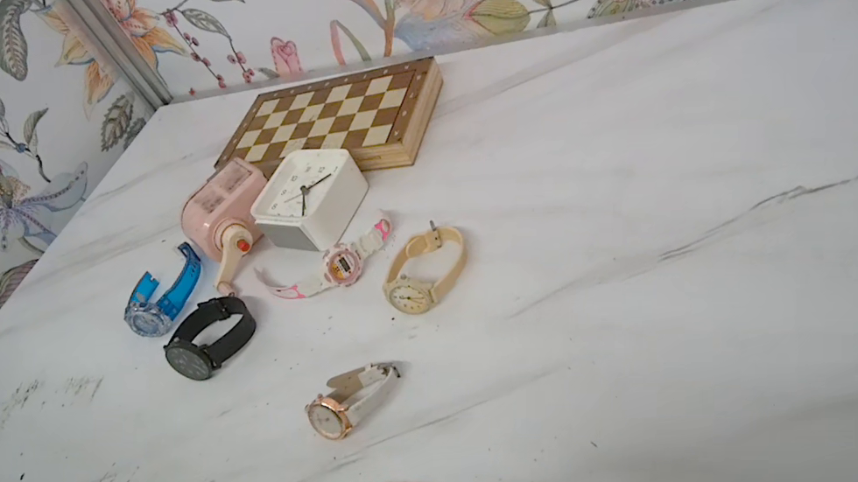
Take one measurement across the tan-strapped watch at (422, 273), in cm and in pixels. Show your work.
Actual size ≈ 7.8 cm
Edge pixels: (395, 307), (457, 230)
Size in pixels = √((457 − 395)² + (307 − 230)²) = 99 px
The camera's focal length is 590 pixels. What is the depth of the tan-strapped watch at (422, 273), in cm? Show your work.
Depth = focal length × actual size ÷ size in pixels = 590 × 7.8 ÷ 99 = 46.5 cm
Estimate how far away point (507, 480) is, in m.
0.333
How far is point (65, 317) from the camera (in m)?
0.651
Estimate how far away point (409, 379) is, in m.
0.404
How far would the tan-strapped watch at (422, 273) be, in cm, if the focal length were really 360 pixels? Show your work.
Depth = focal length × actual size ÷ size in pixels = 360 × 7.8 ÷ 99 = 28.4 cm
